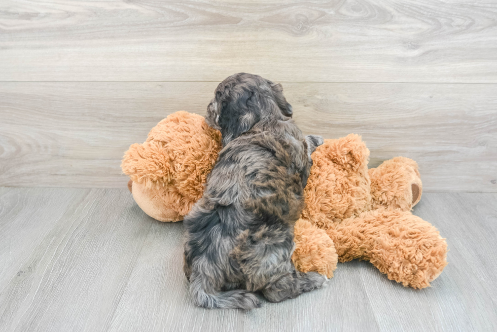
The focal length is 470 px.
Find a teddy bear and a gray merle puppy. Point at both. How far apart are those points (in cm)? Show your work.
Teddy bear: at (329, 199), depth ≈ 64.8 cm
Gray merle puppy: at (249, 200), depth ≈ 55.3 cm
Gap in the image plane ≈ 11.0 cm
Depth gap = 64.8 − 55.3 = 9.5 cm
Total distance = √(gap in the image plane² + depth gap²) = √(11.0² + 9.5²) = 14.5 cm
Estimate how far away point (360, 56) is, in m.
0.706
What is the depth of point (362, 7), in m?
0.680
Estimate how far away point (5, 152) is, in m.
0.807
